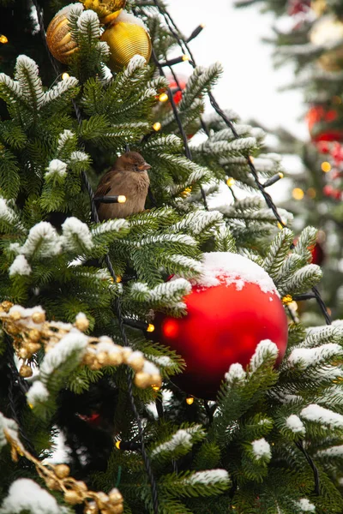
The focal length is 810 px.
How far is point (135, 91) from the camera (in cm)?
118.6
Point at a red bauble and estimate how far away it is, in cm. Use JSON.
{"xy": [224, 323], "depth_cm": 106.9}
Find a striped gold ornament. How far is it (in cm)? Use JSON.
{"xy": [61, 36], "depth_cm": 121.1}
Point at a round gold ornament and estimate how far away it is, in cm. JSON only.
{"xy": [126, 40], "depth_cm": 125.1}
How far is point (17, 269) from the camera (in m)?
0.969
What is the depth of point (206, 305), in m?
1.081
